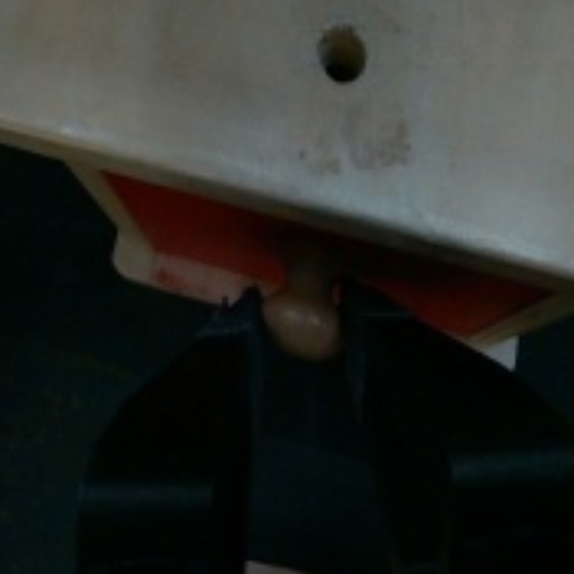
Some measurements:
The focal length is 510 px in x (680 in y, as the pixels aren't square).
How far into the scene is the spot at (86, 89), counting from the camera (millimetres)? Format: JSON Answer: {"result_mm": 93}
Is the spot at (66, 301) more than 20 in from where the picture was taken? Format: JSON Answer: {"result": false}
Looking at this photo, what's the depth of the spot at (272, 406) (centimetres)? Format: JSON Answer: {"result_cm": 19.3}
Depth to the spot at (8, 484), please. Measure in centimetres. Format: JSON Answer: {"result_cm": 19.0}
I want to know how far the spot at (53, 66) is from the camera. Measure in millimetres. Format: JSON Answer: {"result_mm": 94}
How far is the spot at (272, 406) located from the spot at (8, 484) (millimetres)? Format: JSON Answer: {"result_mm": 100}
